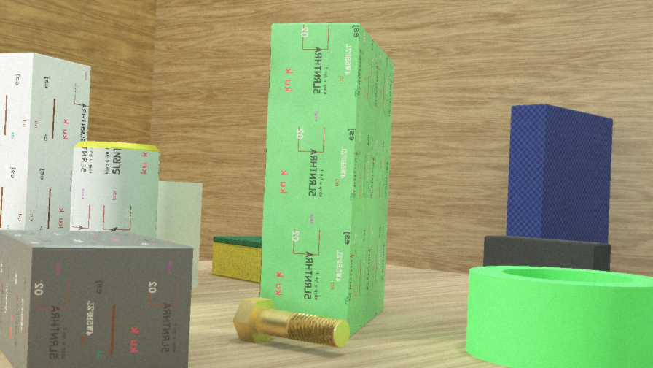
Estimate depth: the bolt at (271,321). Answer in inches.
18.9 in from the camera.

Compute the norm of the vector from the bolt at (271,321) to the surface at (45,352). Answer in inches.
The distance is about 5.8 in.

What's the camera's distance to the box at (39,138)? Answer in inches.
Depth: 28.0 in.

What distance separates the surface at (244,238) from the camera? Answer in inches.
Around 33.4 in.

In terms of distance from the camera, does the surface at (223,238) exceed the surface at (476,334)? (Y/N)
Y.

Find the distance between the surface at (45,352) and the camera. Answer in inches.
Looks like 14.3 in.

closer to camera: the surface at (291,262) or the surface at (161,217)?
The surface at (291,262) is closer to the camera.

